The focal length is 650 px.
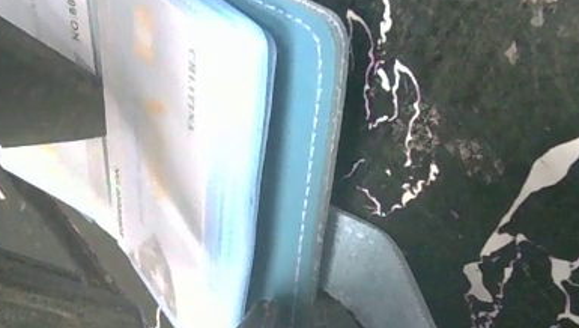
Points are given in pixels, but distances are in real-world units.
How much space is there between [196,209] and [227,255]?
0.013 metres

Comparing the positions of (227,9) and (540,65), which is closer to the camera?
(540,65)

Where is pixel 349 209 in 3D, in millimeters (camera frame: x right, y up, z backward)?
(13, -10, -135)

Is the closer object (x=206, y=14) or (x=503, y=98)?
(x=503, y=98)

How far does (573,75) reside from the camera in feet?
0.305

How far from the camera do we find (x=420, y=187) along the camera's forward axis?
0.392 feet

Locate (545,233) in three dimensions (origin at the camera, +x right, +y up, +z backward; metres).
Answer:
(0.041, -0.011, -0.103)

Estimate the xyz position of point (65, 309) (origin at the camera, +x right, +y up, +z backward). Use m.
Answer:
(-0.040, -0.026, -0.114)

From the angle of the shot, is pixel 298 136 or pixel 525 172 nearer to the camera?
pixel 525 172

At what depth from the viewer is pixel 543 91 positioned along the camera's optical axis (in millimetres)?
97

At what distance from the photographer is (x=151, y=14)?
14.2cm

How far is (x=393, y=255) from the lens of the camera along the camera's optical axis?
12.8 centimetres

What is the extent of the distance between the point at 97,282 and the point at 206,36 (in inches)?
6.76

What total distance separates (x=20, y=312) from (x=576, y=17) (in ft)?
0.324

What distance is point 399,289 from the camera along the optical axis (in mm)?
128

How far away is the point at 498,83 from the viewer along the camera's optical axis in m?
0.102

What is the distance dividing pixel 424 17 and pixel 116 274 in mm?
165

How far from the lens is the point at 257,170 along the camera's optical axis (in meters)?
0.129

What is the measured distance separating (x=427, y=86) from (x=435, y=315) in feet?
0.149

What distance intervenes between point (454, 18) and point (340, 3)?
2.4cm

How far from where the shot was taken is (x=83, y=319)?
0.117 m
